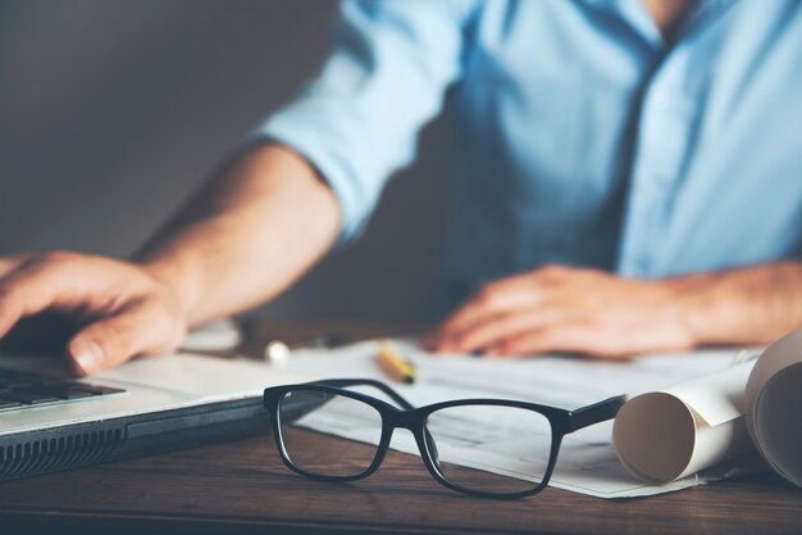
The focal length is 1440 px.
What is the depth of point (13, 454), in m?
0.587
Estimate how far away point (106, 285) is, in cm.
78.8
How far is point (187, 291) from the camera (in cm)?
93.3
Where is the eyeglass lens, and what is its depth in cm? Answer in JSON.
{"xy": [491, 447], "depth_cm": 65.8}
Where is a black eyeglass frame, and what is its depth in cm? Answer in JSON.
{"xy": [420, 430], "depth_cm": 61.3}
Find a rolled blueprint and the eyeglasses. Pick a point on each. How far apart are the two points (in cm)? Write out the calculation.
Rolled blueprint: at (683, 426), depth ≈ 60.5 cm
Eyeglasses: at (428, 433), depth ≈ 62.0 cm
Gap across the image ≈ 10.7 cm
Depth gap = 62.0 − 60.5 = 1.5 cm
Straight-line distance = √(gap across the image² + depth gap²) = √(10.7² + 1.5²) = 10.8 cm
